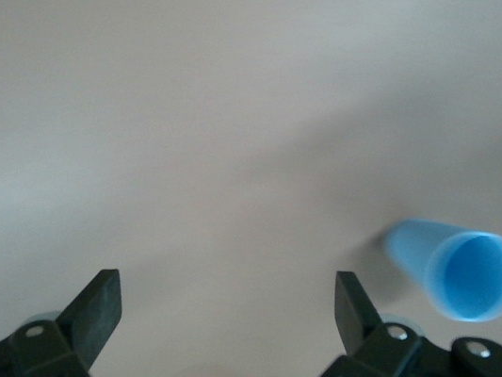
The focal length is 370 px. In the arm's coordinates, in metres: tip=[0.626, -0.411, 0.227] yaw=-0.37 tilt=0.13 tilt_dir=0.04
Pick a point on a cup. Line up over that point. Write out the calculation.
Cup: at (470, 272)
Where the gripper would land: (215, 206)
Error right in the picture ~ 0.234 m
Error up in the picture ~ -0.059 m
Picture right, in the arm's axes = (cos(yaw), sin(yaw)) = (cos(-0.37), sin(-0.37)) = (0.932, -0.362)
Picture up, in the arm's axes = (-sin(yaw), cos(yaw)) = (0.362, 0.932)
Move = error right * picture right + error up * picture up = 0.234 * (0.932, -0.362) + (-0.059) * (0.362, 0.932) = (0.197, -0.140) m
Goal = tip + move = (0.626, -0.411) + (0.197, -0.140) = (0.823, -0.551) m
Length of the move = sqrt(0.197**2 + (-0.140)**2) = 0.242 m
Already lined up (within 0.02 m)? 0.242 >= 0.02, so no
